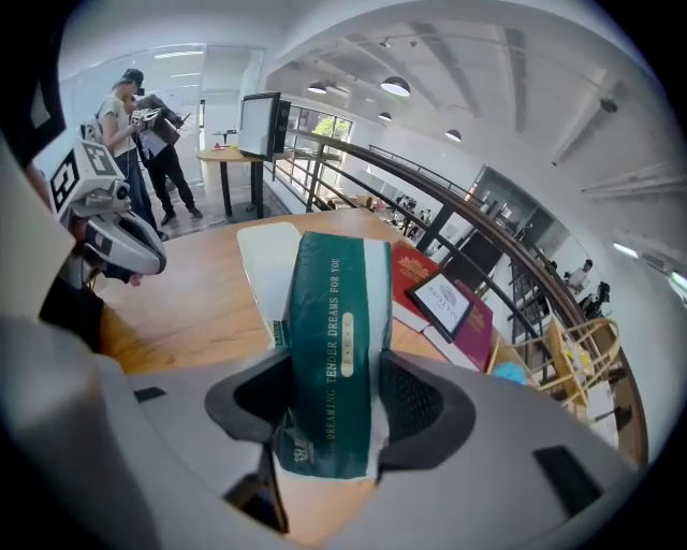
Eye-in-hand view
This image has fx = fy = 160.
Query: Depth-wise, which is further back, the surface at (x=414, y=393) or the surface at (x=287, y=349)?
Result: the surface at (x=287, y=349)
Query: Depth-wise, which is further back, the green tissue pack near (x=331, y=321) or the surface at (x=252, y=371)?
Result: the green tissue pack near (x=331, y=321)
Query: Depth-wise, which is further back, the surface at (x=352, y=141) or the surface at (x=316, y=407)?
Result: the surface at (x=352, y=141)
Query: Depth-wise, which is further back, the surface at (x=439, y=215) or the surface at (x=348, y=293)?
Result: the surface at (x=439, y=215)
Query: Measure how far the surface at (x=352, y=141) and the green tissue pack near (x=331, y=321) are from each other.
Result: approximately 714 centimeters
